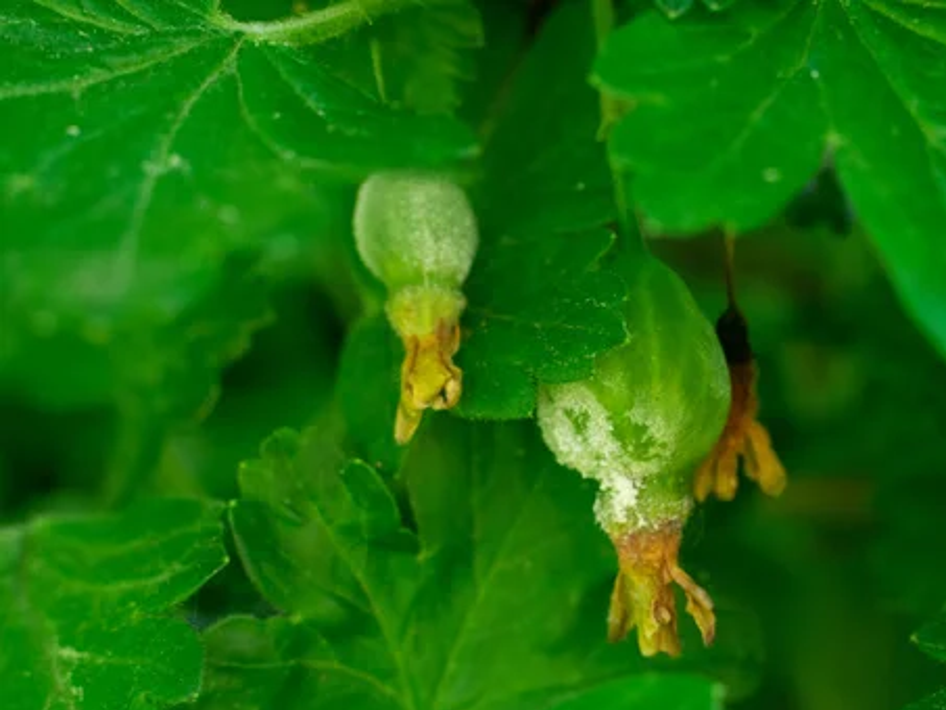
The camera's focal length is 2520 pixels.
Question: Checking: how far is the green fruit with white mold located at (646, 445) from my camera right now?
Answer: 4.8 inches.

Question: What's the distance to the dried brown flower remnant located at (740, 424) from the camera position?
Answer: 5.1 inches.

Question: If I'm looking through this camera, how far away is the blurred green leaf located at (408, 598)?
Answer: 5.3 inches.

